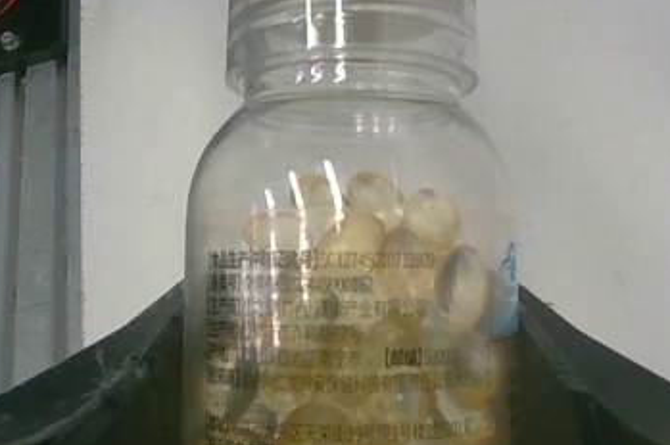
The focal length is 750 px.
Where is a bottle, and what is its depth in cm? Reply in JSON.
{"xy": [354, 309], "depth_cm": 9.2}
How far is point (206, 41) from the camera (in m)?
0.485
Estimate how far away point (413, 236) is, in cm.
9.5
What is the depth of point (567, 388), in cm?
8.8
